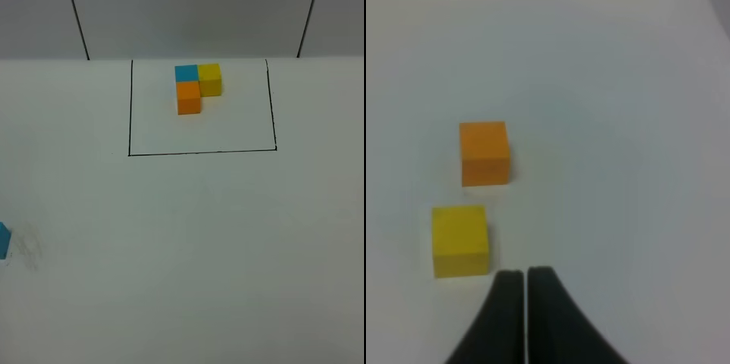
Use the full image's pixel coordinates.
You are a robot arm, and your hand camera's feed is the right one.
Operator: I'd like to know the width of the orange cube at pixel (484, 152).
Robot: 1.6 inches
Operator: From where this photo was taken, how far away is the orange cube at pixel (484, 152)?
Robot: 16.1 inches
